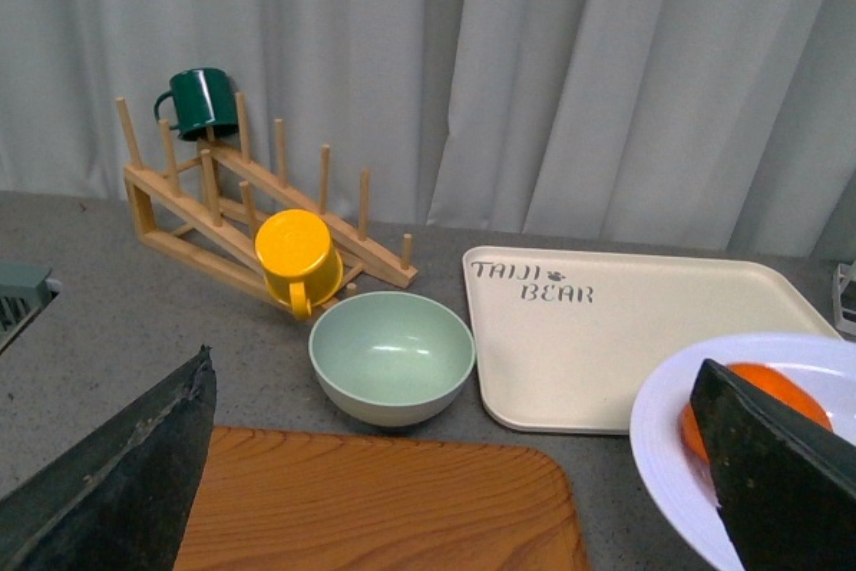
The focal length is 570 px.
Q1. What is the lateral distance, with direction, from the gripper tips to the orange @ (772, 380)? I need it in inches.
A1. right 10.2 in

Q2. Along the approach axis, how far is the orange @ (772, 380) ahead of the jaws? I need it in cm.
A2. 23.4 cm

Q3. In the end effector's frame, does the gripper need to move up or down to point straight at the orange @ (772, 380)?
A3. down

